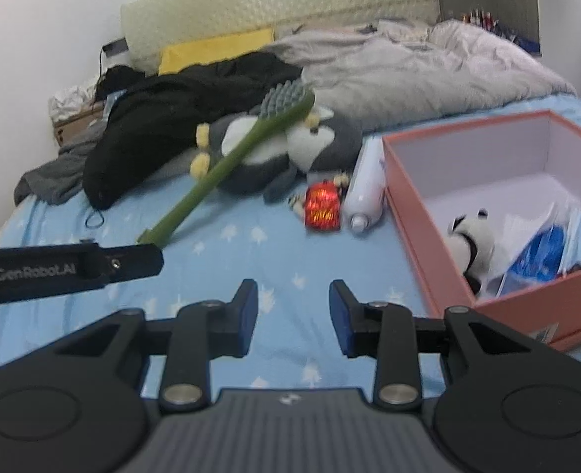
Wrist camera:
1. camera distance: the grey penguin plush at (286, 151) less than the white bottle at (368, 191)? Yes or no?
No
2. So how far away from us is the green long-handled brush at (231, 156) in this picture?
64.2 centimeters
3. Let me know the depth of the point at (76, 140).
115.3 centimeters
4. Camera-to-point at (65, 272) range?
13.2 centimeters
